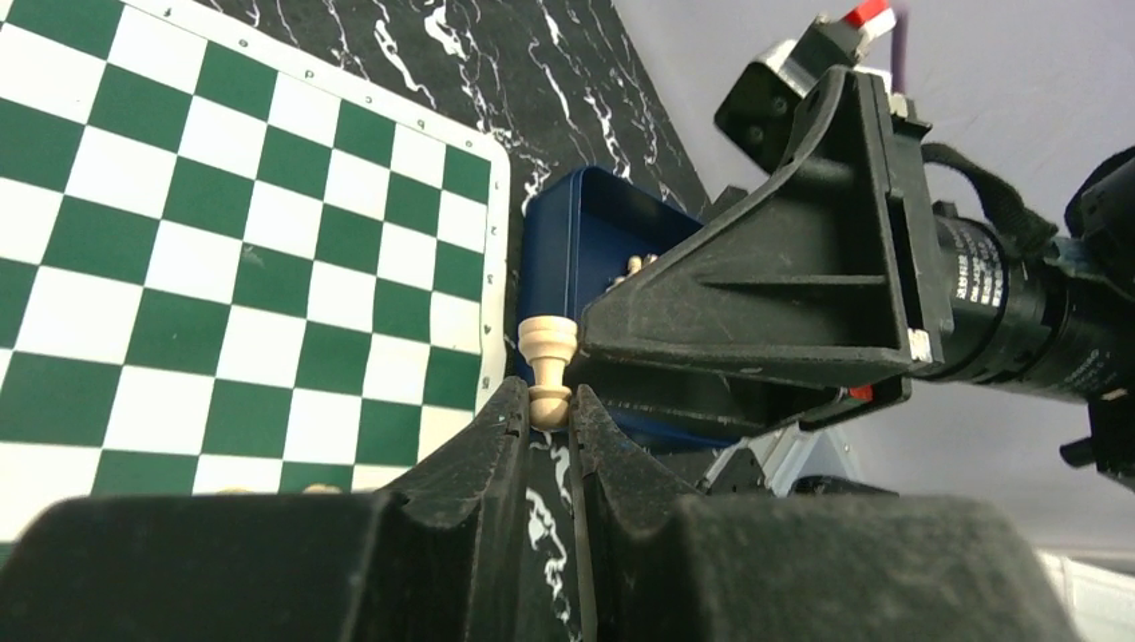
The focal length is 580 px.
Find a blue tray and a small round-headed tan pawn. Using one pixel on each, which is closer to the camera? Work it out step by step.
Blue tray: pixel (597, 221), depth ≈ 47.9 cm
Small round-headed tan pawn: pixel (549, 344), depth ≈ 14.6 cm
Comparison: 14.6 < 47.9
Answer: small round-headed tan pawn
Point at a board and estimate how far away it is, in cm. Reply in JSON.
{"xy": [253, 213], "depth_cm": 30.8}
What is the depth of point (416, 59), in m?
0.405
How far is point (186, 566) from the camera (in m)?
0.031
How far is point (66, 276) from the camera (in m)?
0.250
